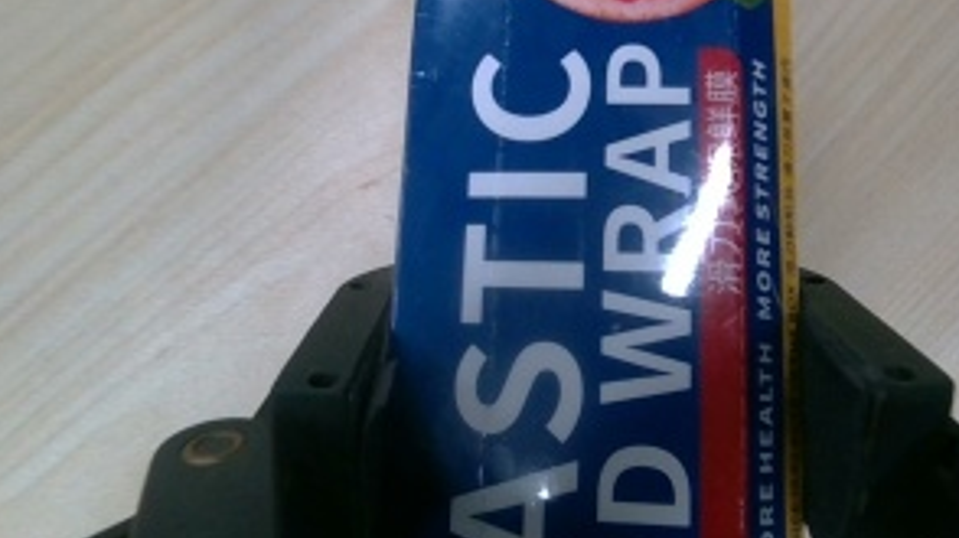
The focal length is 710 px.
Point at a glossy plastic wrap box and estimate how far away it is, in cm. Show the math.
Pixel: (595, 314)
Edge pixels: (399, 270), (794, 270)
Span in pixels = 794 − 399 = 395 px
Physical span ≈ 4.8 cm
Depth = focal length × physical span ÷ span in pixels = 710 × 4.8 ÷ 395 = 8.6 cm
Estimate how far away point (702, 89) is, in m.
0.088
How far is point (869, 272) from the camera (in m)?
0.167
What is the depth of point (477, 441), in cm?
8.0
